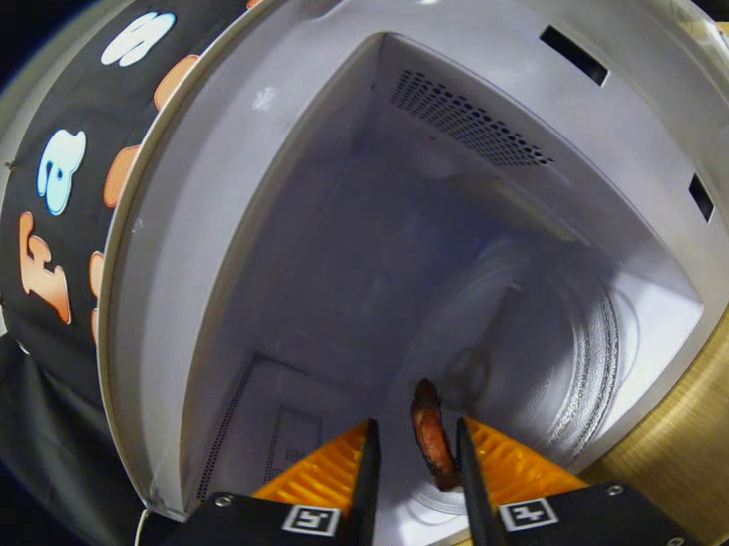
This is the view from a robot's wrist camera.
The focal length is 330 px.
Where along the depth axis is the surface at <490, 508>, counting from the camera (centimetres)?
6.0 cm.
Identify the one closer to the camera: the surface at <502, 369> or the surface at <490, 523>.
The surface at <490, 523>.
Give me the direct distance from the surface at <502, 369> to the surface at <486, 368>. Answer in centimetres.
1.5 cm.
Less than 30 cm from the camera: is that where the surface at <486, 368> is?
Yep.
